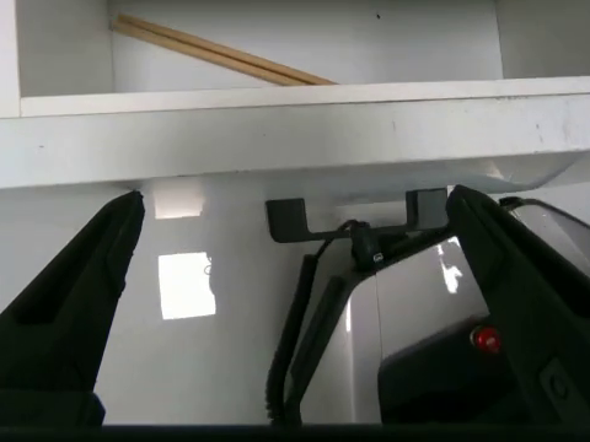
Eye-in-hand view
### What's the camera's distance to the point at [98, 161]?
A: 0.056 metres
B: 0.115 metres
B

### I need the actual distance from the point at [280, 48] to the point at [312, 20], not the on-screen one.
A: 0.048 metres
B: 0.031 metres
B

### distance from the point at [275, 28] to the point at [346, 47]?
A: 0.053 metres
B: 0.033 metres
A

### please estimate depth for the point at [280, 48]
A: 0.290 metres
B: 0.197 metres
A

